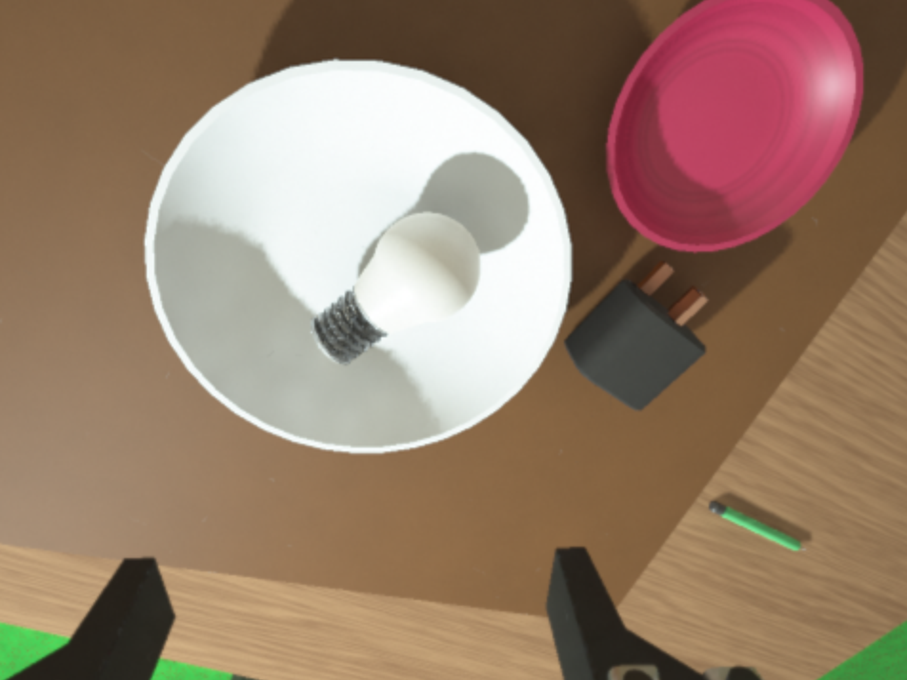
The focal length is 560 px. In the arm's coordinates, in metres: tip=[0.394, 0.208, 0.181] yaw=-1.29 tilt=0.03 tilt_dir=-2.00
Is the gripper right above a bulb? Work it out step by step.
Bulb: pixel (403, 286)
Going straight down, the gripper lands at: (375, 288)
Gap right in the picture ≈ 0.011 m
Gap up in the picture ≈ 0.004 m
Picture right, in the arm's axes = (cos(yaw), sin(yaw)) = (cos(-1.29), sin(-1.29)) = (0.277, -0.961)
Picture up, in the arm's axes = (-sin(yaw), cos(yaw)) = (0.961, 0.277)
Move = gap right * picture right + gap up * picture up = 0.011 * (0.277, -0.961) + 0.004 * (0.961, 0.277) = (0.007, -0.009) m
Goal = tip + move = (0.394, 0.208) + (0.007, -0.009) = (0.401, 0.199) m
Length of the move = sqrt(0.007^2 + (-0.009)^2) = 0.011 m
Lined up (within 0.02 m)? 0.011 < 0.02, so yes
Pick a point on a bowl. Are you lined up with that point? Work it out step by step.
Bowl: pixel (313, 225)
Going straight down, the gripper lands at: (375, 288)
Gap right in the picture ≈ -0.027 m
Gap up in the picture ≈ 0.014 m
Picture right, in the arm's axes = (cos(yaw), sin(yaw)) = (cos(-1.29), sin(-1.29)) = (0.277, -0.961)
Picture up, in the arm's axes = (-sin(yaw), cos(yaw)) = (0.961, 0.277)
Move = gap right * picture right + gap up * picture up = -0.027 * (0.277, -0.961) + 0.014 * (0.961, 0.277) = (0.006, 0.030) m
Goal = tip + move = (0.394, 0.208) + (0.006, 0.030) = (0.400, 0.238) m
Length of the move = sqrt(0.006^2 + 0.030^2) = 0.031 m
Lined up (within 0.02 m)? 0.031 >= 0.02, so no
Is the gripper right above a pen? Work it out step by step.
Pen: pixel (755, 526)
Going straight down, the gripper lands at: (375, 288)
Gap right in the picture ≈ 0.233 m
Gap up in the picture ≈ -0.188 m
Picture right, in the arm's axes = (cos(yaw), sin(yaw)) = (cos(-1.29), sin(-1.29)) = (0.277, -0.961)
Picture up, in the arm's axes = (-sin(yaw), cos(yaw)) = (0.961, 0.277)
Move = gap right * picture right + gap up * picture up = 0.233 * (0.277, -0.961) + (-0.188) * (0.961, 0.277) = (-0.116, -0.276) m
Goal = tip + move = (0.394, 0.208) + (-0.116, -0.276) = (0.278, -0.068) m
Length of the move = sqrt((-0.116)^2 + (-0.276)^2) = 0.299 m
Lined up (within 0.02 m)? 0.299 >= 0.02, so no
